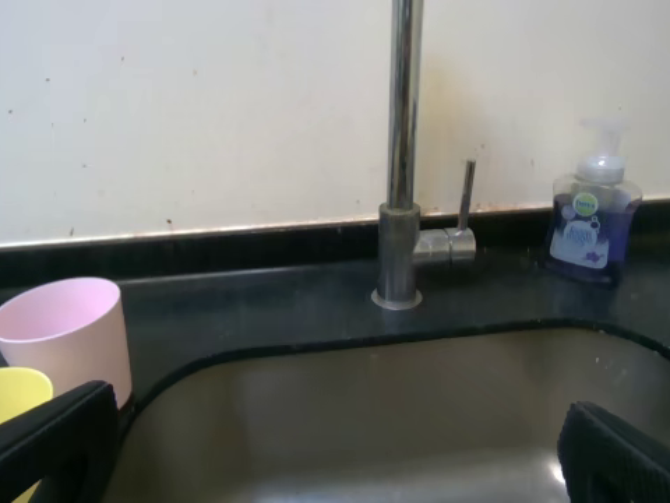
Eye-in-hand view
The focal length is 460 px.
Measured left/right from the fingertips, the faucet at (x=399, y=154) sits 2.7 cm to the right.
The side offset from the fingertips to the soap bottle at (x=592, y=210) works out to 19.2 cm to the right.
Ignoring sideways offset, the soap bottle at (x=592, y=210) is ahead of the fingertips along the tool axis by 28.1 cm.
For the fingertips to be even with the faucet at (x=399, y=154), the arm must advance 26.3 cm.
